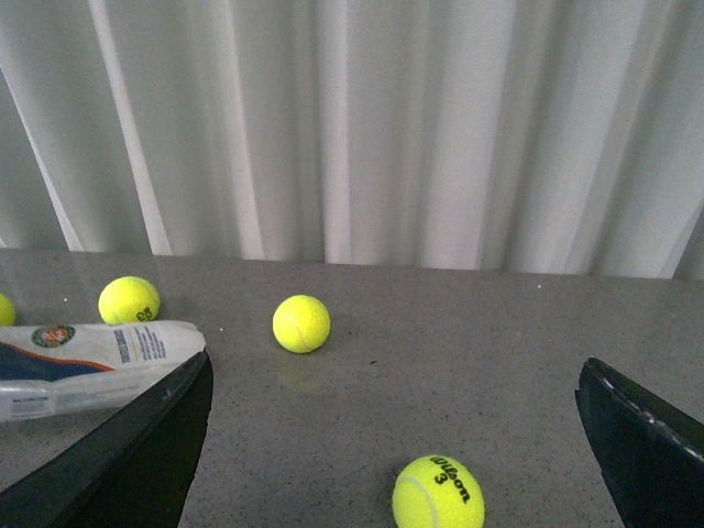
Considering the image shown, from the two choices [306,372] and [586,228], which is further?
[586,228]

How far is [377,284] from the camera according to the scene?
2.190ft

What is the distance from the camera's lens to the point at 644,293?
656mm

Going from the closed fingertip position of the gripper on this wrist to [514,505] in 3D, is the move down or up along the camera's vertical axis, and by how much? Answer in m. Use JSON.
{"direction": "down", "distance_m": 0.174}

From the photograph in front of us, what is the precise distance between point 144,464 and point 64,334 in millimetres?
423

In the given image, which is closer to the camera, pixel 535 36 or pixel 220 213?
pixel 535 36

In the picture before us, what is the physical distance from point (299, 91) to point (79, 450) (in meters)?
0.610

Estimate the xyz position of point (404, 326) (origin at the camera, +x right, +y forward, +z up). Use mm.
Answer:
(68, 576, -75)

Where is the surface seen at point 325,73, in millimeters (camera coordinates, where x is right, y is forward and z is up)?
(-36, 581, 261)

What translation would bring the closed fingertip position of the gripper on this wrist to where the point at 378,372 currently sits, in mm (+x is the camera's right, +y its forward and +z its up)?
(22, 398, -95)

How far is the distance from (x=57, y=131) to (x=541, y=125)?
70.3 cm

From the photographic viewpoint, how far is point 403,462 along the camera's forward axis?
0.397m

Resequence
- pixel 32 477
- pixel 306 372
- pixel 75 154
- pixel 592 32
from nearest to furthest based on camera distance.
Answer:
pixel 32 477 → pixel 306 372 → pixel 592 32 → pixel 75 154

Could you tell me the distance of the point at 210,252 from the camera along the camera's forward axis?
30.02 inches

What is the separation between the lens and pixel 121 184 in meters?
0.700

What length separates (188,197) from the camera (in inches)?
27.50

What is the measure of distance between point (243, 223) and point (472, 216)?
36.2cm

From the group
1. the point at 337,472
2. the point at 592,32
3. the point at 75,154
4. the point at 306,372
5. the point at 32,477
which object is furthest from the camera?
the point at 75,154

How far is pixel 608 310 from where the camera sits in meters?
0.615

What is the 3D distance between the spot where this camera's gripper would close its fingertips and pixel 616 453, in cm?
4.9

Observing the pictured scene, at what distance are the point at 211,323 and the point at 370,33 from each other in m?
0.424

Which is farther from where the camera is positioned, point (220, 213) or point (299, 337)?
point (220, 213)

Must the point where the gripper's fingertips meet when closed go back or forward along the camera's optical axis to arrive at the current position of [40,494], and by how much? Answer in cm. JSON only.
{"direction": "back", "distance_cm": 4.0}

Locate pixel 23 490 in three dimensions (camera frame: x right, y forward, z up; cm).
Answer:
(-4.7, 6.2, -3.1)

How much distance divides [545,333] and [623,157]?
0.948 feet

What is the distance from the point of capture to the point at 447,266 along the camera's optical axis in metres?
0.726

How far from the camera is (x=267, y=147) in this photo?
2.096 feet
